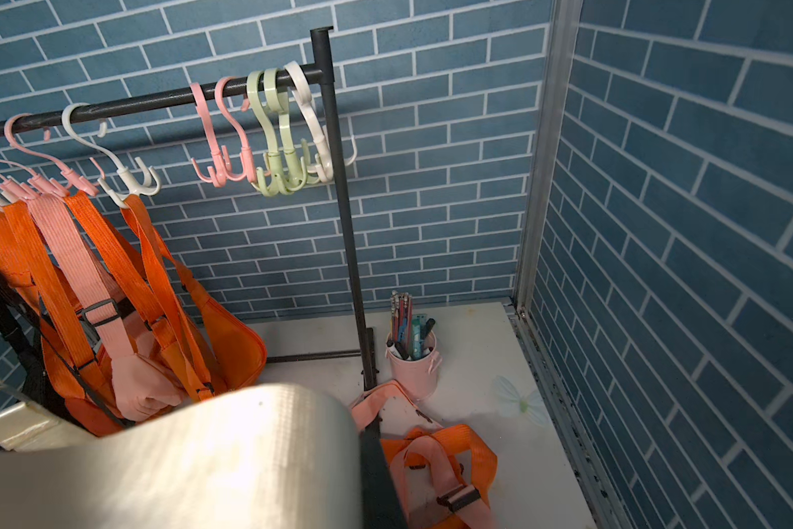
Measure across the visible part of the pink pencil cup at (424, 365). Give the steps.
Real size ≈ 9.6 cm
Edge pixels: (396, 379), (441, 358)
Apparent size = √((441 − 396)² + (379 − 358)²) = 50 px
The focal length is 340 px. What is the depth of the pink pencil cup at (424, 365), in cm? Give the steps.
Distance from the camera = focal length × real size ÷ apparent size = 340 × 9.6 ÷ 50 = 65.3 cm
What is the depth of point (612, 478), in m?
0.556
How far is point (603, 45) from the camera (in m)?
0.492
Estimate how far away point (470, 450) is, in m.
0.545
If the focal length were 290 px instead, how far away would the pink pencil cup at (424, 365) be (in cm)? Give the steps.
Distance from the camera = focal length × real size ÷ apparent size = 290 × 9.6 ÷ 50 = 55.7 cm
